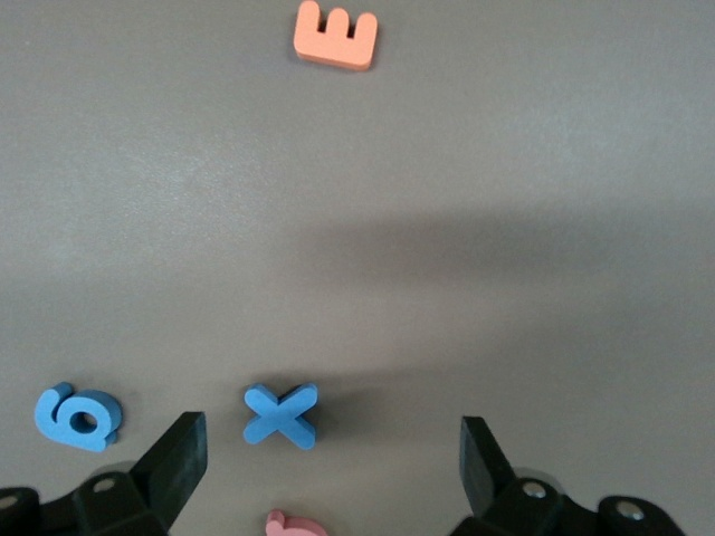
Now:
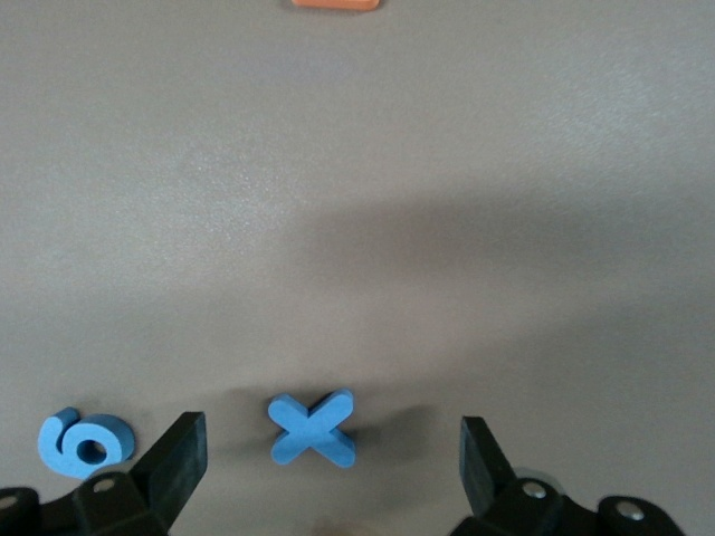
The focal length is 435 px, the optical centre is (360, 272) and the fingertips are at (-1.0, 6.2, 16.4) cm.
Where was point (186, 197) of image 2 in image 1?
[189, 208]
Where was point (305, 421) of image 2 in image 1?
[275, 408]
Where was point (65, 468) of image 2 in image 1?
[57, 435]
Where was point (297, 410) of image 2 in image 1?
[269, 398]
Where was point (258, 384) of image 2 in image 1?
[238, 372]
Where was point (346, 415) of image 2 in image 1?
[311, 406]
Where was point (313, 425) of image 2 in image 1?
[281, 412]
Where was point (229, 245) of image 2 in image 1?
[223, 253]
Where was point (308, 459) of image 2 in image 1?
[275, 440]
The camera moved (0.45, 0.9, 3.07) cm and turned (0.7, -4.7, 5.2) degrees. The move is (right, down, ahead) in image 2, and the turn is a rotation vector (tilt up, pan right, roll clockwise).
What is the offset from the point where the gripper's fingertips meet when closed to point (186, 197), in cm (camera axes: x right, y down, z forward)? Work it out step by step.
Same point in image 1: (189, 208)
Lens distortion: small
Without the rotation = (189, 208) rotated by (-0.7, 4.7, -5.2) degrees = (225, 229)
Disparity in x = 225 − 186 = 39 px
Pixels from centre = 225 − 360 = -135 px
Depth = (focal length × move right − pixels from centre × move ahead) / disparity = (435 × 0.45 − (-135) × 3.07) / 39 = (195.75 − (-414.45)) / 39 = 610.2 / 39 = 15.6 cm
Right of the camera = (x − centre x) × depth / focal length = (186 − 360) × 15.6 / 435 = -6.2 cm
Down from the camera = (y − centre y) × depth / focal length = (197 − 272) × 15.6 / 435 = -2.7 cm
From the fingertips = (right, down, depth) − fingertips = (-6.2, -2.7, 15.6) − (-1.0, 6.2, 16.4) = (-5.2, -8.9, -0.8) cm
Between the fingers? no
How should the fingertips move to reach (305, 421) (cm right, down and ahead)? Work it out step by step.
Same point in image 1: (275, 408)
Lens distortion: small
Without the rotation = (275, 408) rotated by (-0.7, 4.7, -5.2) degrees = (324, 418)
Disparity in x = 324 − 305 = 19 px
Pixels from centre = 324 − 360 = -36 px
Depth = (focal length × move right − pixels from centre × move ahead) / disparity = (435 × 0.45 − (-36) × 3.07) / 19 = (195.75 − (-110.52)) / 19 = 306.27 / 19 = 16.1 cm
Right of the camera = (x − centre x) × depth / focal length = (305 − 360) × 16.1 / 435 = -2.0 cm
Down from the camera = (y − centre y) × depth / focal length = (421 − 272) × 16.1 / 435 = 5.5 cm
From the fingertips = (right, down, depth) − fingertips = (-2.0, 5.5, 16.1) − (-1.0, 6.2, 16.4) = (-1.0, -0.7, -0.3) cm
Between the fingers? yes
